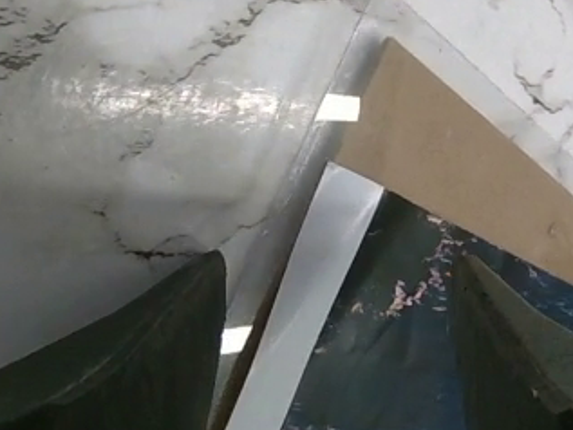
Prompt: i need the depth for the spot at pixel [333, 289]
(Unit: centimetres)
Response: 17.4 cm

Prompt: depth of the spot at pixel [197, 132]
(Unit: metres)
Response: 0.146 m

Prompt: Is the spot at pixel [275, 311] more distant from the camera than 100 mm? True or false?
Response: True

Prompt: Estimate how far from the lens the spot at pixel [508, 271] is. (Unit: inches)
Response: 8.5 in

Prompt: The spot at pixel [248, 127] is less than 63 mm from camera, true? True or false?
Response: False

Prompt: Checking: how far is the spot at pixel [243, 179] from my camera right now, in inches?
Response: 6.1 in

